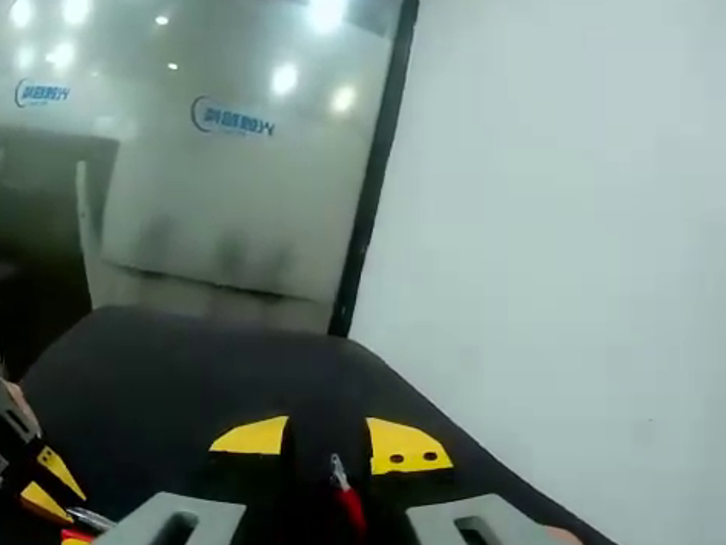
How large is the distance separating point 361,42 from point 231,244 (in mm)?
770

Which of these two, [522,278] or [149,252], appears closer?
[522,278]

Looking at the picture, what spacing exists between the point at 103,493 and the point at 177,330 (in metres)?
0.48

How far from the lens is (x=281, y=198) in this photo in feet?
2.84

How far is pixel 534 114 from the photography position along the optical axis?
468 mm

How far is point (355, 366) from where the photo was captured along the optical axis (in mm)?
712

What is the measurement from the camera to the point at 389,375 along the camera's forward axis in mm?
703

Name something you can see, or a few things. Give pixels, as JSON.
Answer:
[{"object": "red-tipped pen", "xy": [341, 495]}]

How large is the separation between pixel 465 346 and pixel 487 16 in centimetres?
77.2

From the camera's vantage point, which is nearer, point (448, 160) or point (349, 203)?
point (448, 160)

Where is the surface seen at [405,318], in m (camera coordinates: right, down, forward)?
(0.098, 0.104, 0.725)

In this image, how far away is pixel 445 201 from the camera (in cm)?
67.0

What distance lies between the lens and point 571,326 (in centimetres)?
37.5

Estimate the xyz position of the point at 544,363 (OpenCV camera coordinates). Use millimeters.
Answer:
(263, 129, 403)

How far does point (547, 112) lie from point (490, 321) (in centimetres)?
37.4

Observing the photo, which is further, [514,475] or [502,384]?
[502,384]

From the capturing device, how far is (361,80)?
892mm

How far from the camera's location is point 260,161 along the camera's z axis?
821mm
